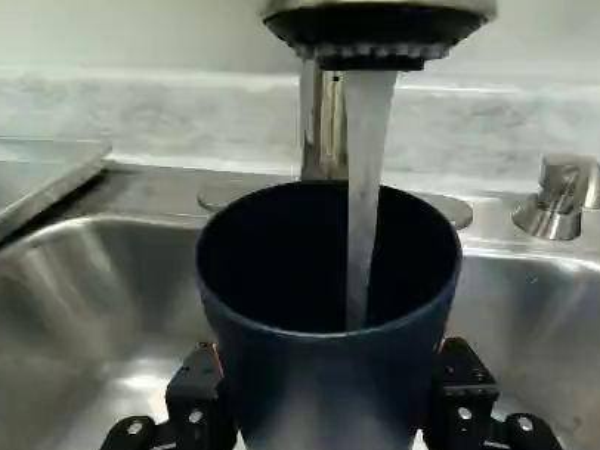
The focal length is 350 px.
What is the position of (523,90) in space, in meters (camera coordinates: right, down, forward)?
(0.209, -0.124, 0.327)

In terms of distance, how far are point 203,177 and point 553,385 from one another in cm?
40.5

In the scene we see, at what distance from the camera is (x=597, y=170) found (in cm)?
25.6

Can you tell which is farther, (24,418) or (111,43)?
(111,43)

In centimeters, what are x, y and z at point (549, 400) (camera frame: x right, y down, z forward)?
(23.2, 16.3, 29.5)

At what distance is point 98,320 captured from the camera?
1.239ft

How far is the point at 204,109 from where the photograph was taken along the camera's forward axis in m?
0.406

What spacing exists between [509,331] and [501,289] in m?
0.044

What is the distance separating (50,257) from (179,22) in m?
0.263

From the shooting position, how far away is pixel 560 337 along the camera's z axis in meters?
0.272

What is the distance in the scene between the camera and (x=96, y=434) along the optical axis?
36.0cm

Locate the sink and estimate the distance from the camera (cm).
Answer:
[16,381], 31.8 cm

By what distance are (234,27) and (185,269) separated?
246 mm

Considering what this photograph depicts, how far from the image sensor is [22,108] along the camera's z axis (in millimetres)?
459

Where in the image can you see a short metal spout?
(559, 198)

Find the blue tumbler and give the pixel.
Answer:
(336, 402)

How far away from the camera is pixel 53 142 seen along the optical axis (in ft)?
1.441

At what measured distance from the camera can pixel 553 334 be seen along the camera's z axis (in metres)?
0.275

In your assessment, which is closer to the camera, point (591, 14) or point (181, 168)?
point (591, 14)

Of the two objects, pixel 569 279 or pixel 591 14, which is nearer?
pixel 569 279
